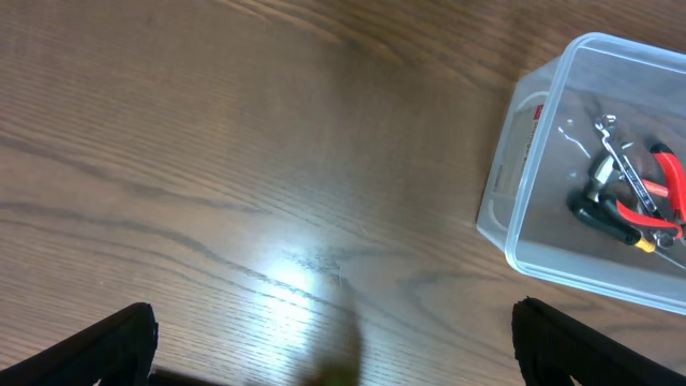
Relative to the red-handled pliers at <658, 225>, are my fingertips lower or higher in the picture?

Lower.

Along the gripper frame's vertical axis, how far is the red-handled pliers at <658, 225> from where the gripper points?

Down 0.113 m.

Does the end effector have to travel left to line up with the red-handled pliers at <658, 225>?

No.

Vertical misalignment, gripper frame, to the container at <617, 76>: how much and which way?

Up 0.031 m.

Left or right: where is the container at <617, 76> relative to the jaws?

Right.

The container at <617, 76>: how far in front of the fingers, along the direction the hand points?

About 0.248 m.

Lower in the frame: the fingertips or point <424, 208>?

The fingertips.

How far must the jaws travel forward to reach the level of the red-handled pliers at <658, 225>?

About 0.233 m.

